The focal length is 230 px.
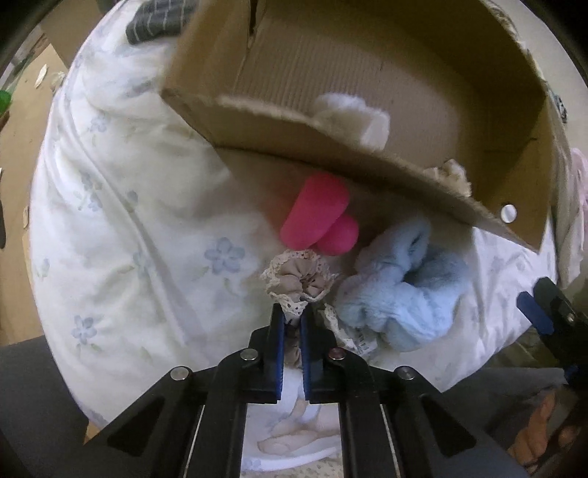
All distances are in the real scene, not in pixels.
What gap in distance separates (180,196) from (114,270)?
0.212 feet

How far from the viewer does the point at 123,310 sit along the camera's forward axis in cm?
11.1

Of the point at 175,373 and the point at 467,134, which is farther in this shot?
the point at 467,134

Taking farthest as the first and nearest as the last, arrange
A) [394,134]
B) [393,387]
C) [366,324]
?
[394,134] → [366,324] → [393,387]

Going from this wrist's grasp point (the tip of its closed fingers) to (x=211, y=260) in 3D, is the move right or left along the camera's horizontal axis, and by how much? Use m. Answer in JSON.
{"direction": "left", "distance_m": 0.046}

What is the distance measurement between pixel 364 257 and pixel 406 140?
111 mm

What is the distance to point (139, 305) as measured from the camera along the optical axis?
0.11m

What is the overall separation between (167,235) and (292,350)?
0.10 m

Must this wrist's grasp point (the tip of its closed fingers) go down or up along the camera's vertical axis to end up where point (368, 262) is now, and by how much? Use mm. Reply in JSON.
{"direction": "up", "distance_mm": 28}

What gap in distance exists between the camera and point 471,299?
18.8 centimetres

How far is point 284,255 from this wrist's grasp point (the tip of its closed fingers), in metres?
0.03

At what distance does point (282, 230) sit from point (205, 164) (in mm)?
63

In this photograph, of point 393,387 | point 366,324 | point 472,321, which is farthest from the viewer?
point 472,321

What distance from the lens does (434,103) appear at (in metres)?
0.15

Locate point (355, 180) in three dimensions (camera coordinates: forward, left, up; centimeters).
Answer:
(14.8, -4.5, 4.9)

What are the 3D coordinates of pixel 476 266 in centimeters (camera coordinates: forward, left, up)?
(19.2, -20.9, -1.8)

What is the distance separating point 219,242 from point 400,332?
113 mm

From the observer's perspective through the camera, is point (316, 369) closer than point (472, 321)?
Yes

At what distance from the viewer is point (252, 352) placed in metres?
0.08

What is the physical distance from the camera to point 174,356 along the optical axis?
4.56 inches

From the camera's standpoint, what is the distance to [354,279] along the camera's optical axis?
123 millimetres

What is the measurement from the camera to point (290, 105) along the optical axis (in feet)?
0.44

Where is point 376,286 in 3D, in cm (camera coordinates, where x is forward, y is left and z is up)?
(10.9, -4.3, -1.8)

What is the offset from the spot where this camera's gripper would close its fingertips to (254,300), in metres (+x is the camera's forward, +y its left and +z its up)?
(0.002, 0.022, 0.005)

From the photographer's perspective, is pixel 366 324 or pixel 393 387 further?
pixel 366 324

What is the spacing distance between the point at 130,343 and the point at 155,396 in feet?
0.28

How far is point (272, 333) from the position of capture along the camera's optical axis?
0.09m
